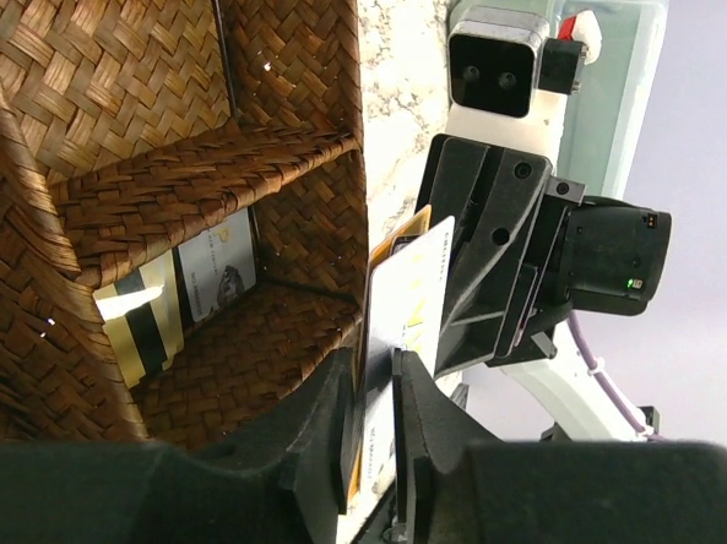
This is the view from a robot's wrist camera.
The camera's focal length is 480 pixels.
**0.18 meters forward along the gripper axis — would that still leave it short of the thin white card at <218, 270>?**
no

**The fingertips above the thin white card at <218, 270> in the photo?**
no

